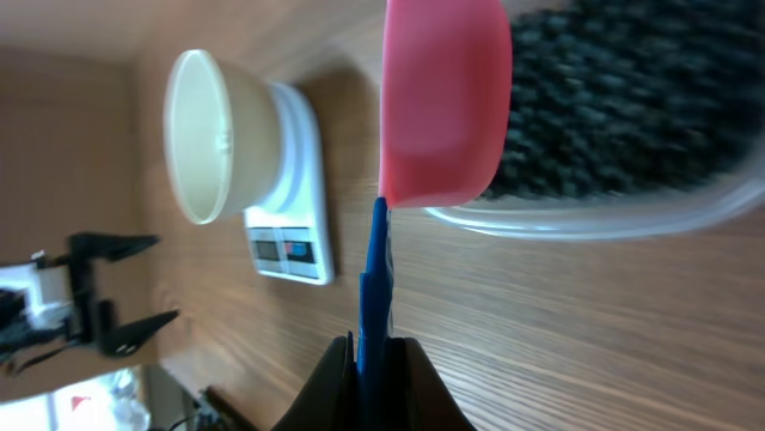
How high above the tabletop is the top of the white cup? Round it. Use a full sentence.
Measured up from the tabletop, the highest point of the white cup is at 4 inches.
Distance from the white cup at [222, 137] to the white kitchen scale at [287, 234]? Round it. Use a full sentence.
The distance from the white kitchen scale at [287, 234] to the white cup at [222, 137] is 6 inches.
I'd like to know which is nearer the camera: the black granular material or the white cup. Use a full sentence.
In the comparison between the black granular material and the white cup, the closer to the camera is the black granular material.
